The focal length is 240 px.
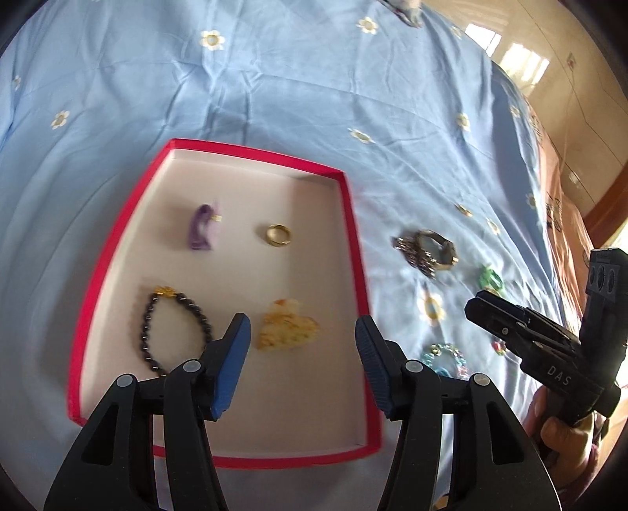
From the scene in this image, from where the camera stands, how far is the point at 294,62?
1.136ft

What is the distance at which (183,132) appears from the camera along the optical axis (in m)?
0.30

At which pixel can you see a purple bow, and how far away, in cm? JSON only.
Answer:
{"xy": [202, 228], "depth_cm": 19.5}

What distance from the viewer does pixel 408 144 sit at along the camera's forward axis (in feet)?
1.36

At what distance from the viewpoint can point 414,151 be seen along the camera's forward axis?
0.41 meters

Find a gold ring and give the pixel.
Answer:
(277,234)

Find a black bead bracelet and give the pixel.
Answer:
[172,326]

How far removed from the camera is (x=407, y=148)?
1.344ft

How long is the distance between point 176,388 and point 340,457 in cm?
12.6

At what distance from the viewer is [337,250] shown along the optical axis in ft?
0.78

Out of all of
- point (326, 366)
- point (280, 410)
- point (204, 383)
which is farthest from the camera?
point (326, 366)

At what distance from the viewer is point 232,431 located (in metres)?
0.13

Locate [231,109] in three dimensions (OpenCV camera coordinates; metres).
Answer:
(-0.117, -0.246, 0.333)

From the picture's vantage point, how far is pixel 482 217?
1.305ft

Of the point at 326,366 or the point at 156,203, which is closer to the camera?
the point at 326,366

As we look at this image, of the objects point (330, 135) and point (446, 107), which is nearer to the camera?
point (330, 135)

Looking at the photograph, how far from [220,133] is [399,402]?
36.3cm

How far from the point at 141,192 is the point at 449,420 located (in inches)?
14.07

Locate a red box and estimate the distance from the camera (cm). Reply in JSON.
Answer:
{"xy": [355, 244], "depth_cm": 22.1}

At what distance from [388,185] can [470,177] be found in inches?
13.71

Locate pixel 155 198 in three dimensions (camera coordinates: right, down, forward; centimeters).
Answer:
(-14.9, -6.1, 20.8)
